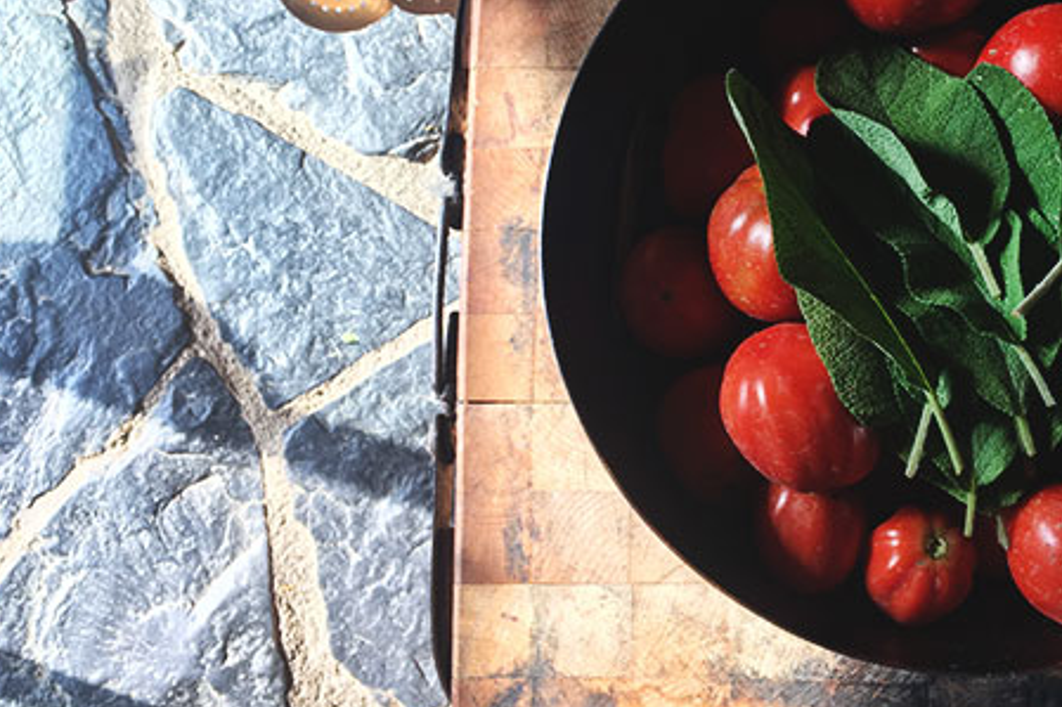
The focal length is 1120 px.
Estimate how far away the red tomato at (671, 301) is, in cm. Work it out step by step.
Opposite edges: (678, 229), (678, 357)
Real span ≈ 6.5 cm
Span in the image = 357 - 229 = 128 px
Depth = focal length × real span / span in the image = 1120 × 6.5 / 128 = 56.9 cm
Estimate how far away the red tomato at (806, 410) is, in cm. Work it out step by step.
Opposite edges: (747, 337), (839, 490)
Real span ≈ 8.0 cm
Span in the image = √((839 - 747)² + (490 - 337)²) = 179 px
Depth = focal length × real span / span in the image = 1120 × 8.0 / 179 = 50.1 cm
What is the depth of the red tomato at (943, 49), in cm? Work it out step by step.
Opposite edges: (911, 49), (981, 49)
Real span ≈ 3.6 cm
Span in the image = 981 - 911 = 70 px
Depth = focal length × real span / span in the image = 1120 × 3.6 / 70 = 57.6 cm
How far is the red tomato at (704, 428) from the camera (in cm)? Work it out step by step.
Opposite edges: (681, 377), (717, 501)
Real span ≈ 6.6 cm
Span in the image = √((717 - 681)² + (501 - 377)²) = 129 px
Depth = focal length × real span / span in the image = 1120 × 6.6 / 129 = 57.3 cm
